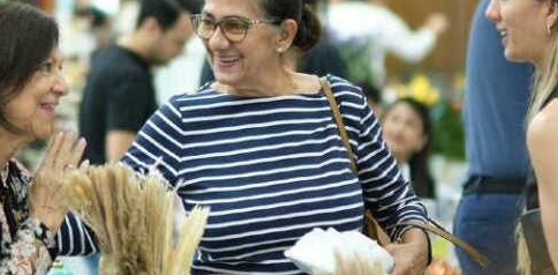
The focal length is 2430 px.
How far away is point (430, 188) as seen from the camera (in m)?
7.17

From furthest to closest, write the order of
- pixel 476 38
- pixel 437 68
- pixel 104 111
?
pixel 437 68 > pixel 104 111 > pixel 476 38

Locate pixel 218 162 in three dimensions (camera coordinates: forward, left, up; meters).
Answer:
(3.62, 0.09, -0.04)

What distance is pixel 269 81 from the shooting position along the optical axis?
3.71 m

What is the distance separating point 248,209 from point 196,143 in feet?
0.47

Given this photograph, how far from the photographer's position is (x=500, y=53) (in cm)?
472

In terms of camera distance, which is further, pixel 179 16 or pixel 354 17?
pixel 354 17

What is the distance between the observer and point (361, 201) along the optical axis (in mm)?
3712

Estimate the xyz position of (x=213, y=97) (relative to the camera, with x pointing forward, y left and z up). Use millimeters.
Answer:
(3713, 100, 61)

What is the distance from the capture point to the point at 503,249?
475cm

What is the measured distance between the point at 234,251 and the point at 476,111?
1.35 m

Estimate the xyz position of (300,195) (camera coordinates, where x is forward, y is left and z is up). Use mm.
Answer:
(3610, -32, -87)

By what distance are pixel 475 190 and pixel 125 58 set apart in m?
2.22

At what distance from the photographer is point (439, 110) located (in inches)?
392

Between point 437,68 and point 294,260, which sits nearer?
point 294,260

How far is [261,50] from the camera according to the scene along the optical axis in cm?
363

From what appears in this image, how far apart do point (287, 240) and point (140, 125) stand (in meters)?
3.08

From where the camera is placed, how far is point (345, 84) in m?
3.83

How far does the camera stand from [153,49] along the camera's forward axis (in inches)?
273

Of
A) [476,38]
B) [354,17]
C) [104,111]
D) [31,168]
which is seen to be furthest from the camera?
[354,17]

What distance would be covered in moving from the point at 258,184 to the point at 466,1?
13781 mm

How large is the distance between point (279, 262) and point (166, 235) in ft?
1.49

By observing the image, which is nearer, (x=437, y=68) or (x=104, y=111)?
(x=104, y=111)
